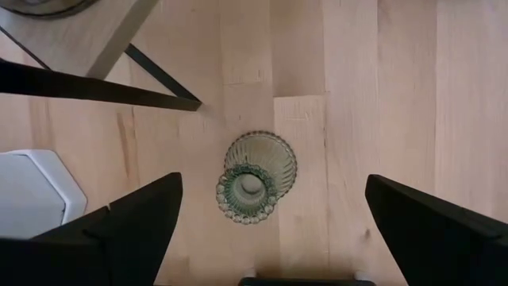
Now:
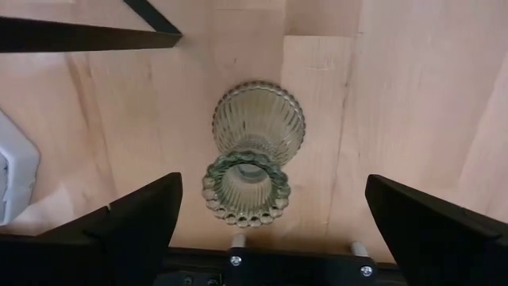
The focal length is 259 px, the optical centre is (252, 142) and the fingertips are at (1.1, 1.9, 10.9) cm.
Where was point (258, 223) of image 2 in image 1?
[256, 219]
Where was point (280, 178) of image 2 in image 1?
[271, 185]
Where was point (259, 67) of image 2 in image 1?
[258, 121]
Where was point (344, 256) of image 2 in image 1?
[347, 281]
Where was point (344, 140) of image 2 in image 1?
[330, 173]
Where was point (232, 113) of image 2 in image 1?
[238, 153]
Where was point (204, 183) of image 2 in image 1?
[217, 189]
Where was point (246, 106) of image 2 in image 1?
[249, 148]
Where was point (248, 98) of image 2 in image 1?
[249, 141]
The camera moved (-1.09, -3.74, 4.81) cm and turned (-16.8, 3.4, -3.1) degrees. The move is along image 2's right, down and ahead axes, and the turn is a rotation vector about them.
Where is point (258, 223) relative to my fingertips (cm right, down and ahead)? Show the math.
Match in image 1: (256, 219)
Lens distortion: small
With the camera's turn undone = (256, 219) rotated by (16.8, -3.4, 3.1) degrees = (239, 141)
Parallax in y = 141 - 223 = -82 px
Pixels from centre = 141 - 142 = -1 px
Depth = (focal length × move down - pixels from centre × move ahead) / parallax = (259 × (-3.74) - (-1) × 4.81) / (-82) = (-968.66 - (-4.81)) / (-82) = -963.85 / (-82) = 11.8 cm
Right of the camera = (x - centre x) × depth / focal length = (258 - 252) × 11.8 / 259 = 0.3 cm
Down from the camera = (y - centre y) × depth / focal length = (223 - 142) × 11.8 / 259 = 3.7 cm
Offset = (right, down, depth) - fingertips = (0.3, 3.7, 11.8) - (1.1, 1.9, 10.9) = (-0.8, 1.8, 0.9) cm
Would closing now pinch that exact spot? no
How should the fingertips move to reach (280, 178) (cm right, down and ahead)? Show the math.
Match in image 1: (271, 185)
Lens distortion: small
With the camera's turn undone = (271, 185) rotated by (16.8, -3.4, 3.1) degrees = (255, 109)
Parallax in y = 109 - 178 = -69 px
Pixels from centre = 109 - 142 = -33 px
Depth = (focal length × move down - pixels from centre × move ahead) / parallax = (259 × (-3.74) - (-33) × 4.81) / (-69) = (-968.66 - (-158.73)) / (-69) = -809.93 / (-69) = 11.7 cm
Right of the camera = (x - centre x) × depth / focal length = (280 - 252) × 11.7 / 259 = 1.3 cm
Down from the camera = (y - centre y) × depth / focal length = (178 - 142) × 11.7 / 259 = 1.6 cm
Offset = (right, down, depth) - fingertips = (1.3, 1.6, 11.7) - (1.1, 1.9, 10.9) = (0.2, -0.3, 0.8) cm
Would closing now pinch that exact spot? maybe
